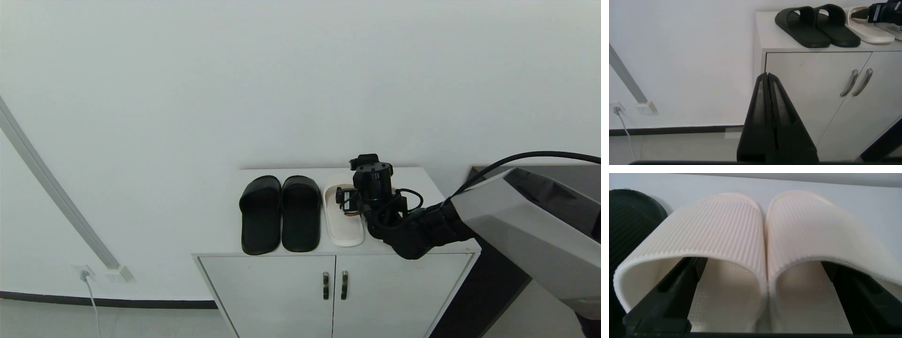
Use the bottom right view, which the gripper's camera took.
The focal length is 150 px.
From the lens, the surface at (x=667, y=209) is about 18.6 cm away.
